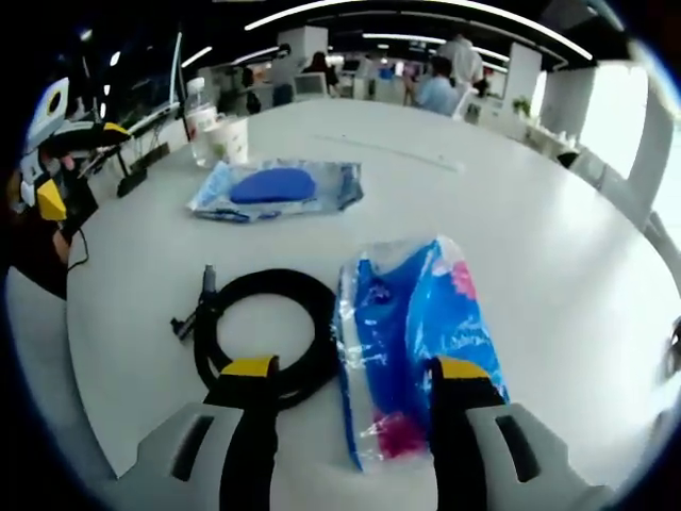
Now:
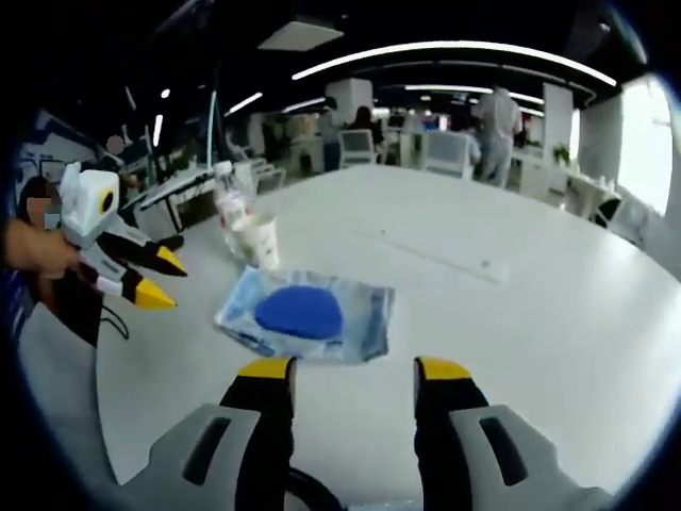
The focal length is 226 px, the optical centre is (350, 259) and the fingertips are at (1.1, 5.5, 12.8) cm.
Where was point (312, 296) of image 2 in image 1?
[284, 174]
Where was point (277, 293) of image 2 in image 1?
[249, 177]
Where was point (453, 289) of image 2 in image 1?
[414, 169]
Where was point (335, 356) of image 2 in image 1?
[313, 208]
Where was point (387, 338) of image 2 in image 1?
[360, 188]
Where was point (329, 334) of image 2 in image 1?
[304, 196]
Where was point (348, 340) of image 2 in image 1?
[323, 197]
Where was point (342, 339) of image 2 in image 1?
[317, 197]
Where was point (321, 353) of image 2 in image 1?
[299, 208]
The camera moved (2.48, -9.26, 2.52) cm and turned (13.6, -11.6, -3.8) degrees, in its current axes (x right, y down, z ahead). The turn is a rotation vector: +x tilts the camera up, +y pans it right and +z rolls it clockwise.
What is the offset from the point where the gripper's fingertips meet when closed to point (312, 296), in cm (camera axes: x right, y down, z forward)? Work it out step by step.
Same point in image 1: (284, 174)
Lens distortion: too large to triangulate
Estimated depth ≈ 27.3 cm
Right of the camera ≈ -4.8 cm
Down from the camera ≈ 4.6 cm
Offset = (right, down, depth) - fingertips = (-4.8, 4.6, 27.3) - (1.1, 5.5, 12.8) = (-5.9, -0.9, 14.5) cm
Between the fingers? no
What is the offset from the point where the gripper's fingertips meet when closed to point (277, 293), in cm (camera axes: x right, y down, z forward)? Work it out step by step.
Same point in image 1: (249, 177)
Lens distortion: too large to triangulate
Estimated depth ≈ 28.0 cm
Right of the camera ≈ -9.6 cm
Down from the camera ≈ 4.4 cm
Offset = (right, down, depth) - fingertips = (-9.6, 4.4, 28.0) - (1.1, 5.5, 12.8) = (-10.7, -1.1, 15.2) cm
Between the fingers? no
